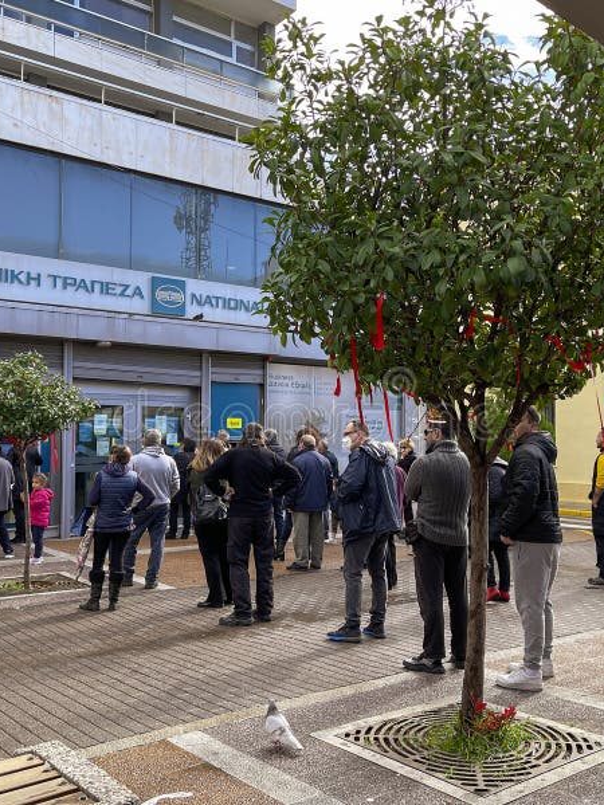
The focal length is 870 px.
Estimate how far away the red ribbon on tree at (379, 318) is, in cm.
473.4
